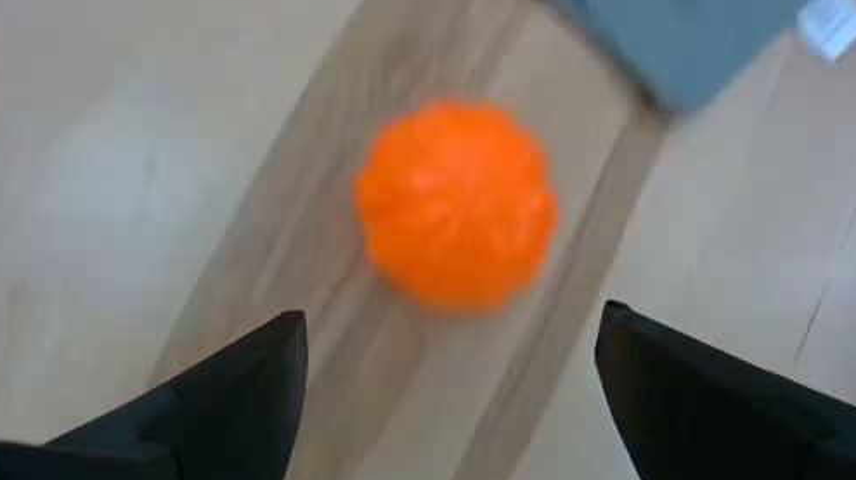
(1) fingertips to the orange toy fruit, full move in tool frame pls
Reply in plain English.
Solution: 0.1 inches right, 0.7 inches up and 1.1 inches forward to reach the orange toy fruit.
